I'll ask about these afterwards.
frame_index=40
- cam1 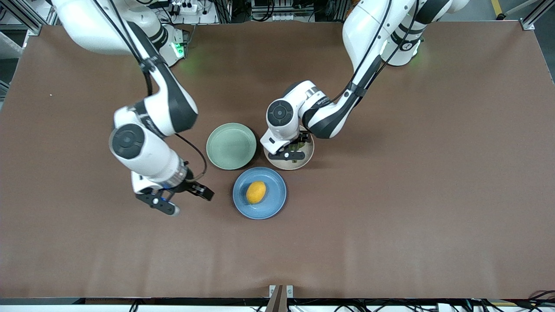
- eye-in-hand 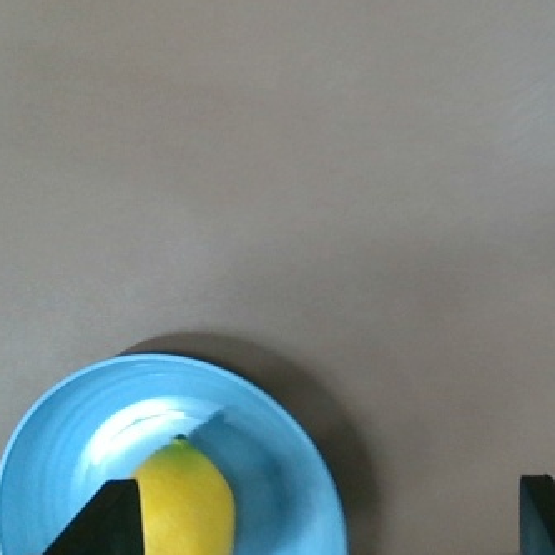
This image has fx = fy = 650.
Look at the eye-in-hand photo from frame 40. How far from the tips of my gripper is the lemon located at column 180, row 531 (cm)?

~16.8 cm

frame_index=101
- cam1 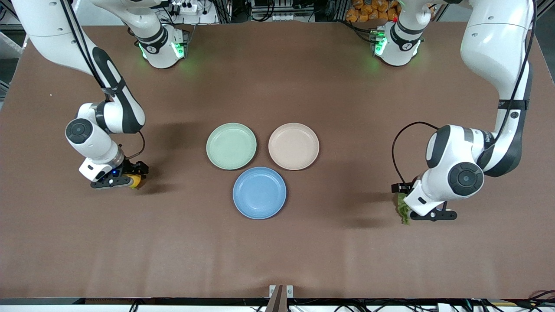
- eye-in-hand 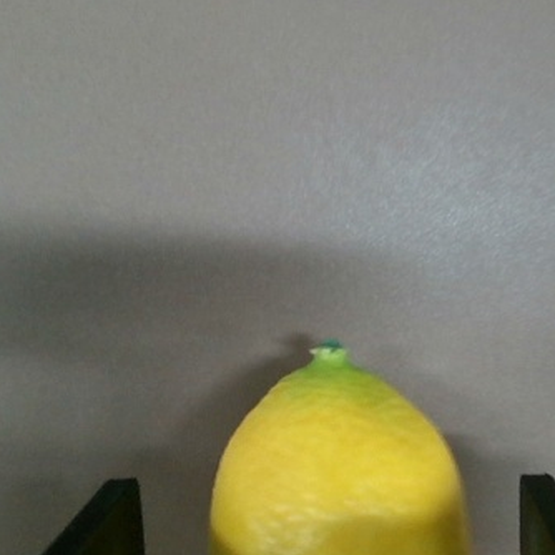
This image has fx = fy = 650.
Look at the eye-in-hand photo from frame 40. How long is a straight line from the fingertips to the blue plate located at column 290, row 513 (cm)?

~20.1 cm

